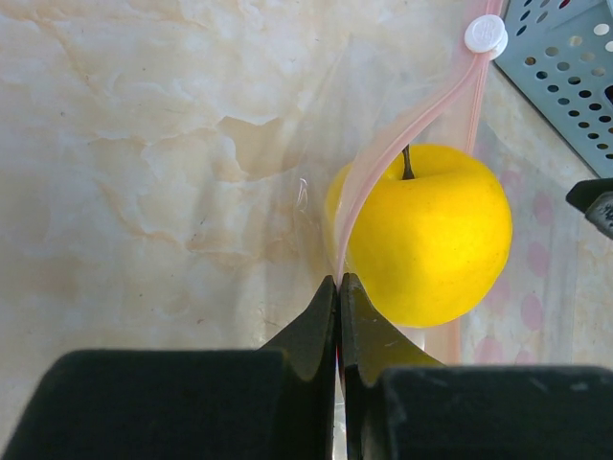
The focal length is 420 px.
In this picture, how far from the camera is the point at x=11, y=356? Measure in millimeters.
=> That's 144 mm.
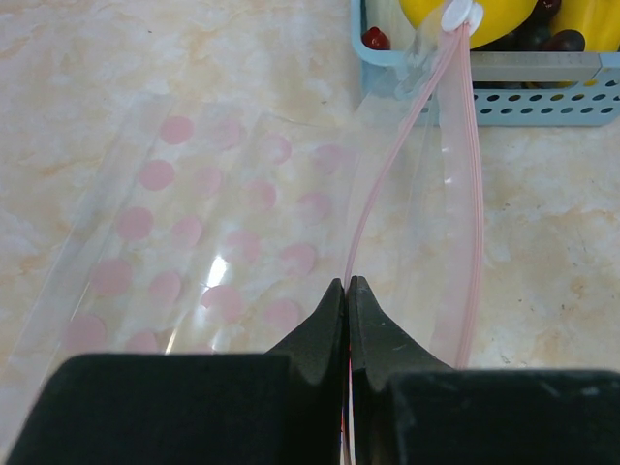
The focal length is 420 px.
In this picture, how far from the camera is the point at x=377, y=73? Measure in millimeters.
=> That's 253 mm.
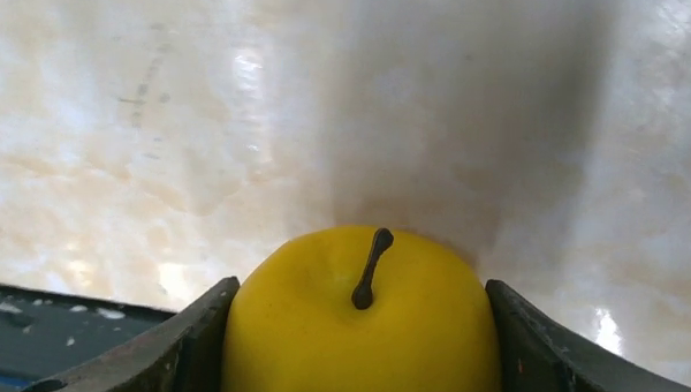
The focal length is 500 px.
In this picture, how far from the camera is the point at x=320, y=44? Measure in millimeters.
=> That's 142 mm.
